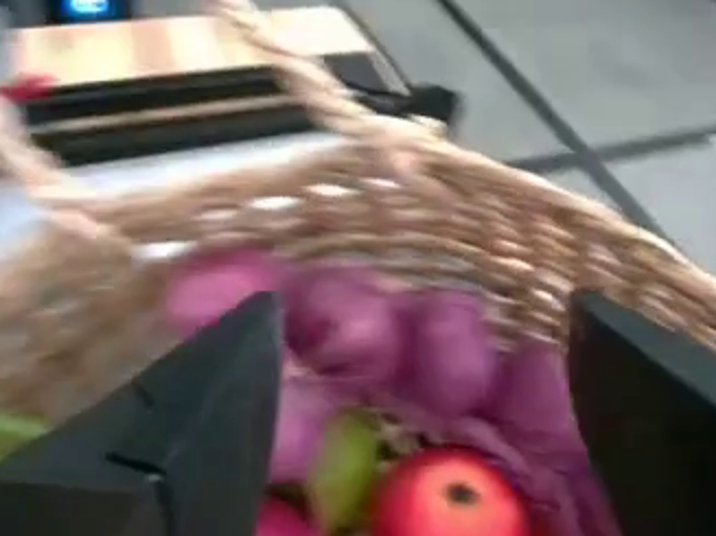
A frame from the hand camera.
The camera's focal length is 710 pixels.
1. Left or right of the claw is the green apple at pixel <340, 484>? Reply in plain English.
To line up with the green apple at pixel <340, 484>, the gripper must shift left.
2. how far ahead of the gripper tips is the basket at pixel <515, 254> along its axis
Reply in plain English.
For the fingertips to be even with the basket, the arm must advance 17.9cm.
3. Vertical misalignment, gripper frame, to the green apple at pixel <340, 484>: how much and which way? Reply in plain English.
Relative to where the jaws point in the wrist view, the green apple at pixel <340, 484> is 13.5cm down.
4. What is the distance between the camera and the green apple at pixel <340, 484>? Reply in plain English.
The depth of the green apple at pixel <340, 484> is 26.6cm.
